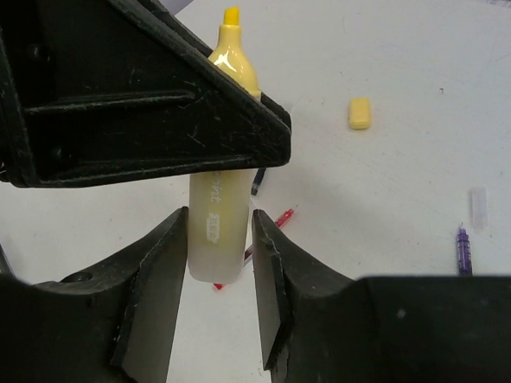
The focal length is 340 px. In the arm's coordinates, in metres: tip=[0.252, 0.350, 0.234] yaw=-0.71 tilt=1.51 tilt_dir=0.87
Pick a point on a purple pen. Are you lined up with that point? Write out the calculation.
Purple pen: pixel (463, 245)
Spot straight below the gripper: (220, 218)
Offset right in the picture ≈ 0.162 m
Offset up in the picture ≈ 0.057 m, ignoring height (the point only appears below the landing spot because of the viewpoint)
Picture right, in the arm's axes = (cos(yaw), sin(yaw)) = (cos(-0.71), sin(-0.71)) = (0.758, -0.652)
Picture up, in the arm's axes = (-sin(yaw), cos(yaw)) = (0.652, 0.758)
Move = offset right * picture right + offset up * picture up = 0.162 * (0.758, -0.652) + 0.057 * (0.652, 0.758) = (0.160, -0.062) m
Goal = tip + move = (0.252, 0.350) + (0.160, -0.062) = (0.412, 0.288) m
Distance to move = sqrt(0.160^2 + (-0.062)^2) = 0.172 m
Lined up (within 0.02 m)? 0.172 >= 0.02, so no
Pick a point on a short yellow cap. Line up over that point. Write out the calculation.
Short yellow cap: pixel (231, 13)
Spot straight below the gripper: (220, 218)
Offset right in the picture ≈ 0.026 m
Offset up in the picture ≈ 0.031 m
Picture right, in the arm's axes = (cos(yaw), sin(yaw)) = (cos(-0.71), sin(-0.71)) = (0.758, -0.652)
Picture up, in the arm's axes = (-sin(yaw), cos(yaw)) = (0.652, 0.758)
Move = offset right * picture right + offset up * picture up = 0.026 * (0.758, -0.652) + 0.031 * (0.652, 0.758) = (0.040, 0.007) m
Goal = tip + move = (0.252, 0.350) + (0.040, 0.007) = (0.292, 0.357) m
Distance to move = sqrt(0.040^2 + 0.007^2) = 0.041 m
Lined up already (within 0.02 m)? 0.041 >= 0.02, so no
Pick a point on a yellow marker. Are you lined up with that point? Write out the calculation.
Yellow marker: pixel (360, 105)
Spot straight below the gripper: (220, 218)
Offset right in the picture ≈ 0.109 m
Offset up in the picture ≈ 0.240 m
Picture right, in the arm's axes = (cos(yaw), sin(yaw)) = (cos(-0.71), sin(-0.71)) = (0.758, -0.652)
Picture up, in the arm's axes = (-sin(yaw), cos(yaw)) = (0.652, 0.758)
Move = offset right * picture right + offset up * picture up = 0.109 * (0.758, -0.652) + 0.240 * (0.652, 0.758) = (0.239, 0.111) m
Goal = tip + move = (0.252, 0.350) + (0.239, 0.111) = (0.491, 0.461) m
Distance to move = sqrt(0.239^2 + 0.111^2) = 0.264 m
Lined up (within 0.02 m)? 0.264 >= 0.02, so no
